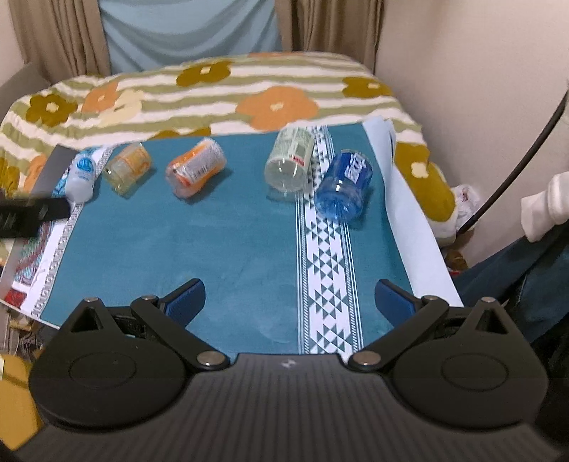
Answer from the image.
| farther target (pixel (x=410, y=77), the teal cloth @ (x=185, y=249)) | pixel (x=410, y=77) |
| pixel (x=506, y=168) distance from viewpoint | 54.9 cm |
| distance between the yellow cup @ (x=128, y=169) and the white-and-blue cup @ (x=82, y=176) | 10.2 cm |
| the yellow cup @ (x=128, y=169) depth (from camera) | 37.6 cm |
